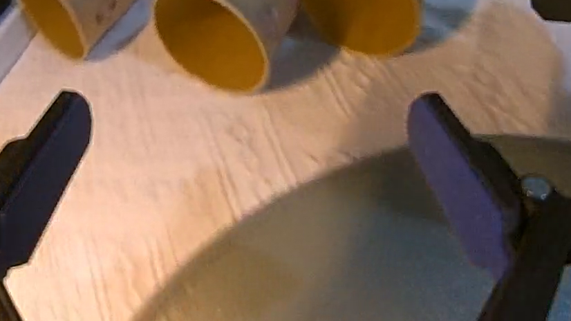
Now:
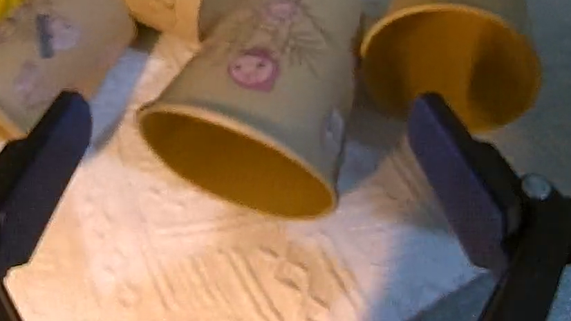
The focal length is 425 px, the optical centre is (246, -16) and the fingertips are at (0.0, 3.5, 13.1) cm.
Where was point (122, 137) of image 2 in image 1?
[139, 41]
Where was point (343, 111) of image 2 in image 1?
[281, 13]
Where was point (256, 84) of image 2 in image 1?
out of view
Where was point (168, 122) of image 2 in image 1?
out of view
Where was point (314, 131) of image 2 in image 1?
[258, 9]
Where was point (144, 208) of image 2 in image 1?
[145, 84]
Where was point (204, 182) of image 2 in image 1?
[187, 61]
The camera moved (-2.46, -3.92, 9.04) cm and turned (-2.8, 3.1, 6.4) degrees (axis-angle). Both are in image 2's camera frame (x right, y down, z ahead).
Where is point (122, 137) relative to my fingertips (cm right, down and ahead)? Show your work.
In image 1: (139, 41)
Lens distortion: too large to triangulate
Depth by eye ~ 18.8 cm
Right of the camera ~ -5.9 cm
Down from the camera ~ 7.3 cm
Offset = (right, down, depth) - fingertips = (-5.9, 7.3, 18.8) - (0.0, 3.5, 13.1) = (-5.9, 3.8, 5.7) cm
Between the fingers? no
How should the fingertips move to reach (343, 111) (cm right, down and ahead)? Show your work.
In image 1: (281, 13)
Lens distortion: small
With the camera's turn undone = (281, 13) rotated by (2.8, -3.1, -6.4) degrees = (260, -11)
Disparity in y = -11 - 111 = -122 px
Pixels from centre = -11 - (-16) = 5 px
Depth = (focal length * move down - pixels from centre * move ahead) / disparity = (425 * (-3.92) - 5 * 9.04) / (-122) = (-1666 - 45.2) / (-122) = -1711.2 / (-122) = 14.0 cm
Right of the camera ~ 3.4 cm
Down from the camera ~ 4.4 cm
Offset = (right, down, depth) - fingertips = (3.4, 4.4, 14.0) - (0.0, 3.5, 13.1) = (3.4, 0.9, 0.9) cm
Between the fingers? maybe
